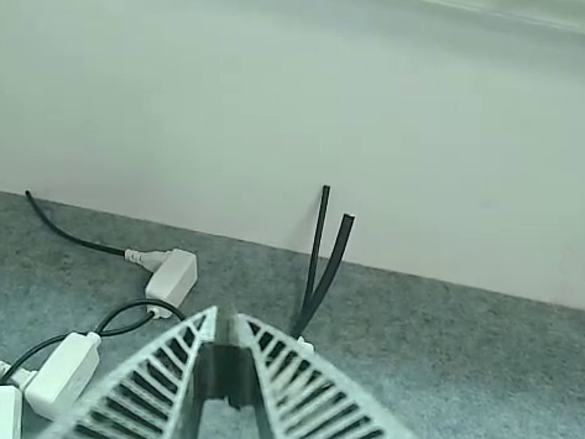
How distant is the spot at pixel (58, 365) from the plain white wall at pixel (238, 102)? Measure in inches. Leave out the unit. 8.4
What's the depth of the spot at pixel (179, 25) in this frame? Measure in inches. Leave out the unit. 14.6
Could you work out the distance between the spot at pixel (179, 25) and the spot at pixel (445, 9)? Measure in inches. Leave out the unit. 6.7
What depth would a depth sensor at the camera report for the plain white wall at pixel (238, 102)? Measure in inches. Leave out the unit. 15.9
